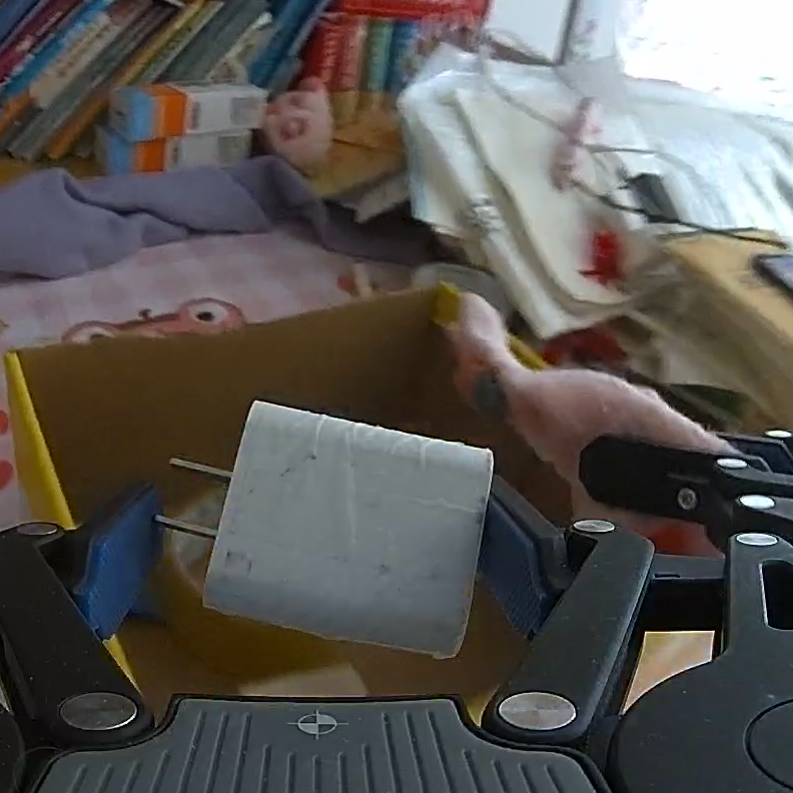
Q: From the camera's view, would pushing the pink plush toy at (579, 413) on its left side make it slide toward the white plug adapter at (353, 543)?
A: no
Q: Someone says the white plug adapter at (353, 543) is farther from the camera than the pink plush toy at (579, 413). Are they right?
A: no
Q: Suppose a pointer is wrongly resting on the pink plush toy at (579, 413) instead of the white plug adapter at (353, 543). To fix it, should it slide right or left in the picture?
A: left
